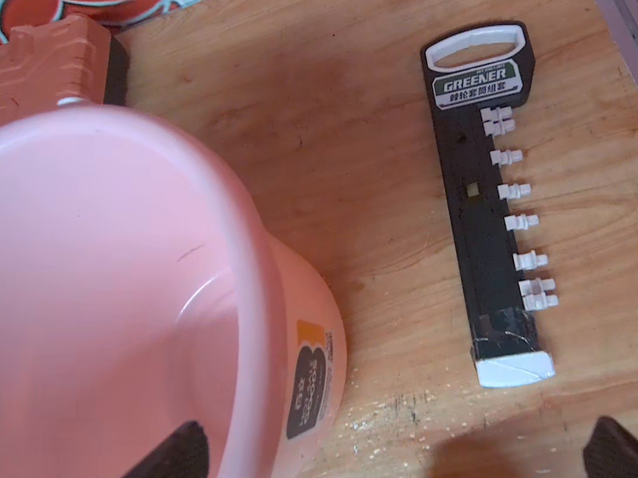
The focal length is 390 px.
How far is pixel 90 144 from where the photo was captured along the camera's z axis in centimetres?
20.5

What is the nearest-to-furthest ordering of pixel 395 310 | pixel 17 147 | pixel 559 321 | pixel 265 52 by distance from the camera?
pixel 17 147 → pixel 559 321 → pixel 395 310 → pixel 265 52

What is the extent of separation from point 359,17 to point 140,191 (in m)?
0.27

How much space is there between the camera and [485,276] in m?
0.27

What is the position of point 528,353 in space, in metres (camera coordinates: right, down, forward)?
(0.143, 0.074, 0.248)

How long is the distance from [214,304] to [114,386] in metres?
0.08

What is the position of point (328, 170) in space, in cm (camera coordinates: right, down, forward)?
(1.1, -5.8, 35.7)

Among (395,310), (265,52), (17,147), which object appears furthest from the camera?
(265,52)

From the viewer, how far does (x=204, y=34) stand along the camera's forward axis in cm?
45.0

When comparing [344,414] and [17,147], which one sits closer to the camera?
[17,147]

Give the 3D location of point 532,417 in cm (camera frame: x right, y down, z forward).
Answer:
(14.8, 11.6, 25.2)

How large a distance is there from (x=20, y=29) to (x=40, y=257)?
314mm

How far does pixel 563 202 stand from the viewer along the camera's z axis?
0.27 metres

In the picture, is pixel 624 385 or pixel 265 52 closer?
pixel 624 385

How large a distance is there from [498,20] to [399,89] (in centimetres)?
10.9

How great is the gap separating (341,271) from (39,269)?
18.8 cm

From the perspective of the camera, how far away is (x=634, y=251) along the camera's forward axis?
0.25 m

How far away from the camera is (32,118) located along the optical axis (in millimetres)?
209

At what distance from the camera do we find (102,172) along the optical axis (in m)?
0.23

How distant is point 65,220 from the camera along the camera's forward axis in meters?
0.25

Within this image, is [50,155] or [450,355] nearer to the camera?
[50,155]

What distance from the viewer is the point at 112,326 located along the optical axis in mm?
311

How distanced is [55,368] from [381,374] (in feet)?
0.68
